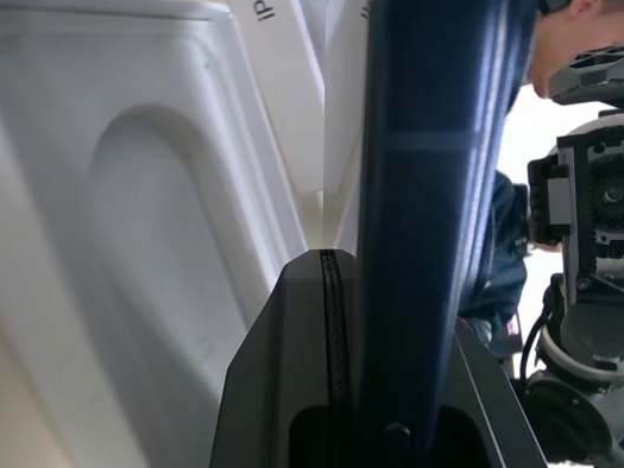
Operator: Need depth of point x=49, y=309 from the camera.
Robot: 8.6 centimeters
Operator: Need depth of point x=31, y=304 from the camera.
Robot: 8.3 centimeters
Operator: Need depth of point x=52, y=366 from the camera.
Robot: 8.5 centimeters
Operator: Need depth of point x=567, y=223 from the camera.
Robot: 18.8 centimeters
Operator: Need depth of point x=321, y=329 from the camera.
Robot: 6.6 centimeters
